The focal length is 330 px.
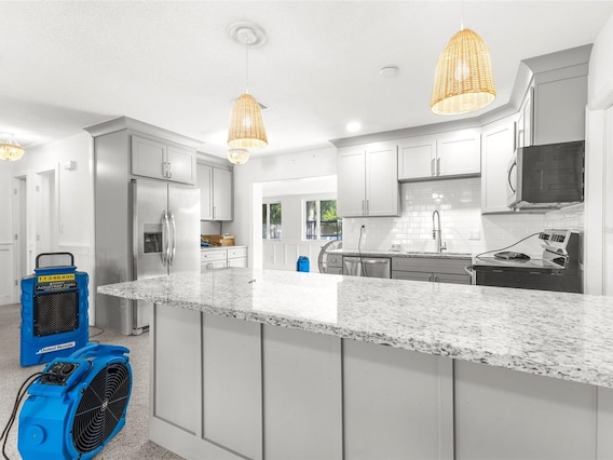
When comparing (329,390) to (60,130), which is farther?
(60,130)

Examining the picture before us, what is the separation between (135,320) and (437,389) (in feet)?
12.3

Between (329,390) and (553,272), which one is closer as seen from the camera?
(329,390)

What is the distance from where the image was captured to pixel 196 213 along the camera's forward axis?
471cm

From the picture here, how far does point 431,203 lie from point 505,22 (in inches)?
103

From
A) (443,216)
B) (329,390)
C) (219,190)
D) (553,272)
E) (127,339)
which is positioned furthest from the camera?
(219,190)

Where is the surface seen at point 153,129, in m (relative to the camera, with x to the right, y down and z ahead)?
(-1.94, -1.28, 4.16)

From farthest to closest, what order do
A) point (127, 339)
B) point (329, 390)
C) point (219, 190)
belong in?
point (219, 190) → point (127, 339) → point (329, 390)

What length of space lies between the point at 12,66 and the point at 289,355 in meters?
3.16

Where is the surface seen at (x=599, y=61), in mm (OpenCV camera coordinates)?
(1996, -1152, 2329)

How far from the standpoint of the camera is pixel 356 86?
3.08 meters

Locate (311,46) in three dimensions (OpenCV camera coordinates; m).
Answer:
(0.03, -1.31, 2.39)

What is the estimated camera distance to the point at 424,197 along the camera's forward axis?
4590 millimetres

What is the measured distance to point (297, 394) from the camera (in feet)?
4.64

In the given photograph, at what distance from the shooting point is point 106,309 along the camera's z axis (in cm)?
409

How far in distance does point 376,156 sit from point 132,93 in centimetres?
301

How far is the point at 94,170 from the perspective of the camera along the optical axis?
13.9ft

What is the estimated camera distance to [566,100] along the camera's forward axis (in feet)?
8.51

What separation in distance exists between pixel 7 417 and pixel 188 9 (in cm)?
287

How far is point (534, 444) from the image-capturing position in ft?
3.33

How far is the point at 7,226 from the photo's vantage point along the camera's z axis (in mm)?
5246

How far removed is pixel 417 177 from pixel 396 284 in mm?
2916
